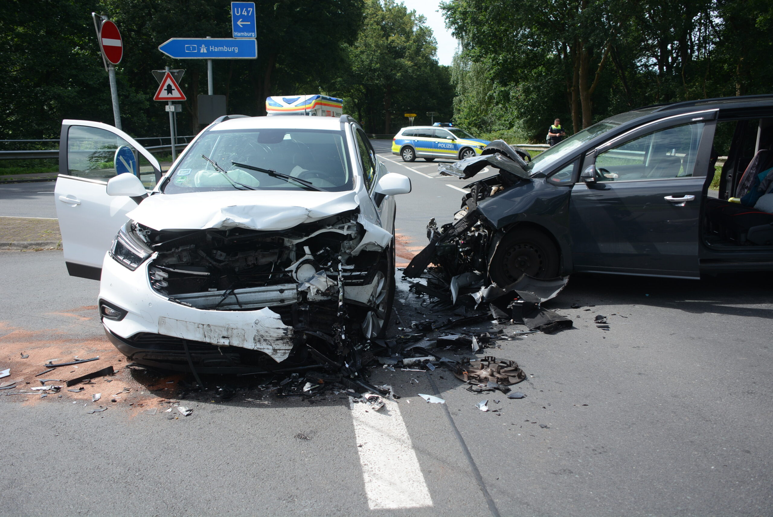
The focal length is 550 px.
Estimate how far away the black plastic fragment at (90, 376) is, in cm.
398.0
